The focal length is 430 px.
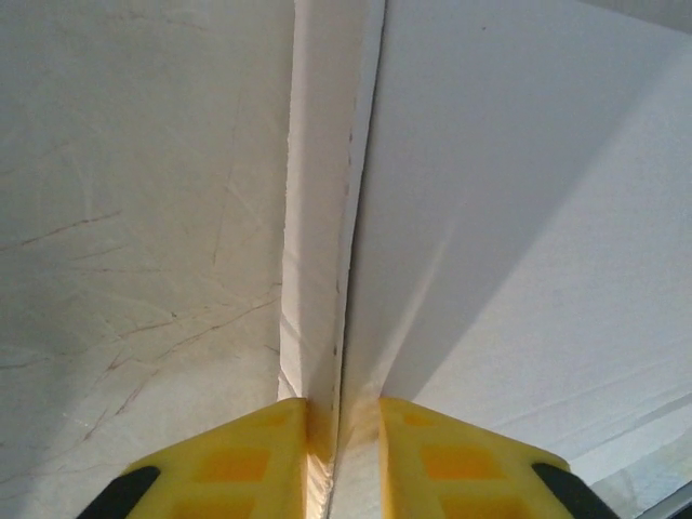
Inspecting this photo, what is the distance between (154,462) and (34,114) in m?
0.059

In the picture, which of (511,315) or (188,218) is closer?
(188,218)

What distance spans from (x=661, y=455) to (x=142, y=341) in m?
0.357

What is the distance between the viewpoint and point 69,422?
9.1 centimetres

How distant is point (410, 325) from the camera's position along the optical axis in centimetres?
12.3

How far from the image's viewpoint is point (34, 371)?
0.084 metres

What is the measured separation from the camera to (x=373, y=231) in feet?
0.344

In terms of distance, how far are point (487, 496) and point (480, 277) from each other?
8.1 cm

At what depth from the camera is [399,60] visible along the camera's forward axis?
92 millimetres

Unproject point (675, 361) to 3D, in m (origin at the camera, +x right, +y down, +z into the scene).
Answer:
(0.186, 0.056, 0.233)

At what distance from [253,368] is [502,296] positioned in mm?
83

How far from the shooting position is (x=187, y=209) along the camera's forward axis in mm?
86

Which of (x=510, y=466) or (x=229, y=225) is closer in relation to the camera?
(x=510, y=466)

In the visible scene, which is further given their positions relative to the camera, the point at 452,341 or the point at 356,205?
the point at 452,341

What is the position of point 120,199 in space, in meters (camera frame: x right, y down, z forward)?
(-0.041, -0.012, 0.080)

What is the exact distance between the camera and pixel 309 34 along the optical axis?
8.3 cm

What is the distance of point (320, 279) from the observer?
99 mm
